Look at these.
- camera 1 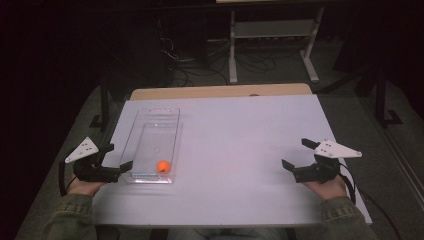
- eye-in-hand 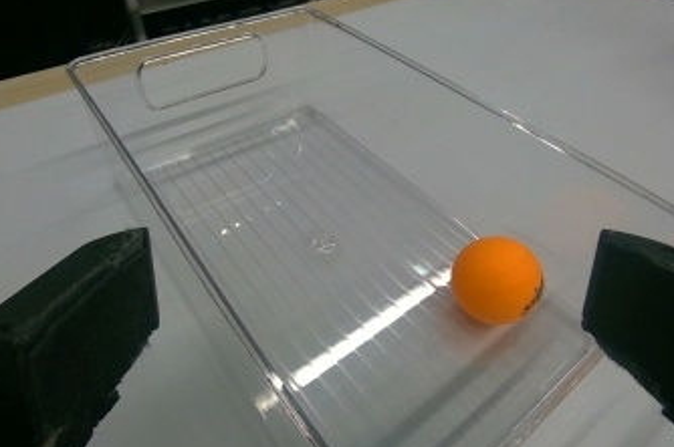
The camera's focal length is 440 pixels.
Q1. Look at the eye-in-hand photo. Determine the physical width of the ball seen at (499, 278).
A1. Maybe 1.5 inches.

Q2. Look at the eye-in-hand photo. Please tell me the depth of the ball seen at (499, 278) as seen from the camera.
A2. The camera is 7.4 inches from the ball seen at (499, 278).

